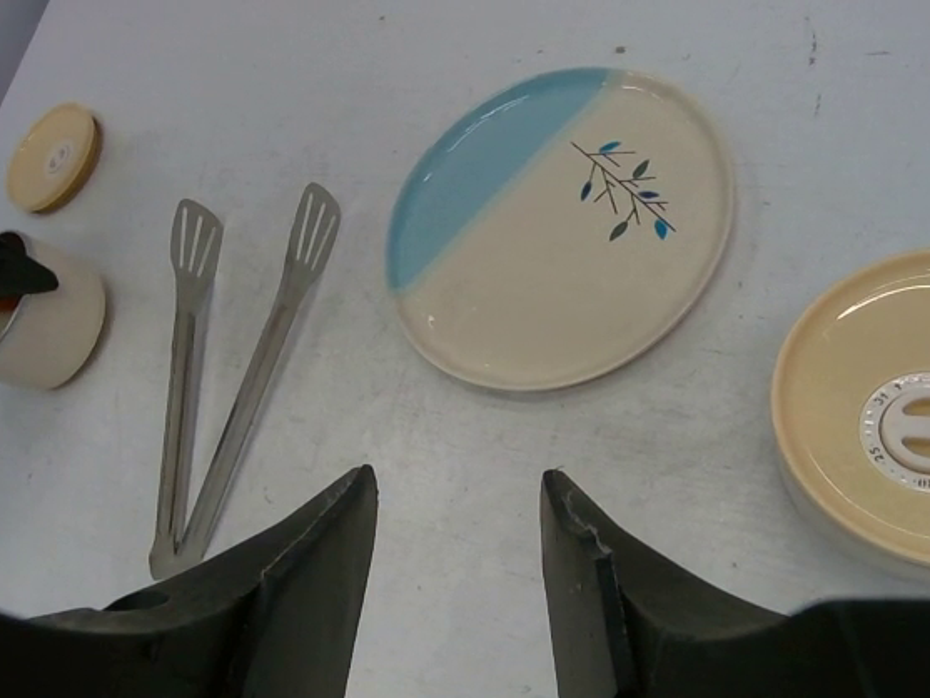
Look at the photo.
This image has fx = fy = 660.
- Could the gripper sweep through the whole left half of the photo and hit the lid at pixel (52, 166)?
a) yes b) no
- a)
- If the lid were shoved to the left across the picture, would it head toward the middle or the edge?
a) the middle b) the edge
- b)
